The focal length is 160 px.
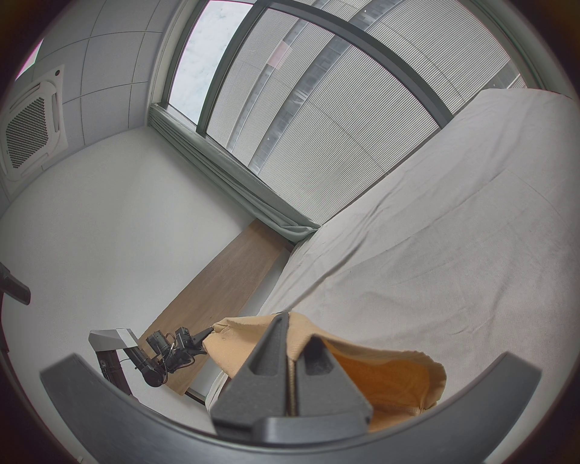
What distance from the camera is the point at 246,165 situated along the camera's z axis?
1402 millimetres

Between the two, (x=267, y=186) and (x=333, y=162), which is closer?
(x=333, y=162)

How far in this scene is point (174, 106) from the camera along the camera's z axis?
1363 millimetres

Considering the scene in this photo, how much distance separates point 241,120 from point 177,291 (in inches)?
57.27

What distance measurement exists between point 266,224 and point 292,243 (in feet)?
1.068

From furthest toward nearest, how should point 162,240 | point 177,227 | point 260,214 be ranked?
point 260,214, point 177,227, point 162,240

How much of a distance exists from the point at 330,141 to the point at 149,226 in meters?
1.509

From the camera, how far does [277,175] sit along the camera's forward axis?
133.1 cm

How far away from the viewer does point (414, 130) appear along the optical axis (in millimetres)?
750

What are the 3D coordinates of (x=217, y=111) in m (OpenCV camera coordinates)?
(-0.712, -1.182, 1.216)

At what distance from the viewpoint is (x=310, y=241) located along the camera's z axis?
1.263 metres

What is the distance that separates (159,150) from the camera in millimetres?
1329

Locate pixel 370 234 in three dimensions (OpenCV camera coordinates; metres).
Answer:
(0.330, 0.012, 0.602)

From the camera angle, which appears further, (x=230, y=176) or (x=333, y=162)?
(x=230, y=176)

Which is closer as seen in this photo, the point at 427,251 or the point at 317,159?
the point at 427,251

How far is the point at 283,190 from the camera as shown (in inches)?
54.30

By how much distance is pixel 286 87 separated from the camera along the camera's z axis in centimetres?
91.5

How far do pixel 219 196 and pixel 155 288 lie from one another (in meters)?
1.017

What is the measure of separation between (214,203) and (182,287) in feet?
2.687

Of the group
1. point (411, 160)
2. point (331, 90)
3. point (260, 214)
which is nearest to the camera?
point (411, 160)

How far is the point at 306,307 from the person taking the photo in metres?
0.600

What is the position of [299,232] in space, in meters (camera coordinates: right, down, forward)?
(0.082, 0.003, 1.368)

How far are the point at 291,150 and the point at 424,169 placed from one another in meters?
0.942
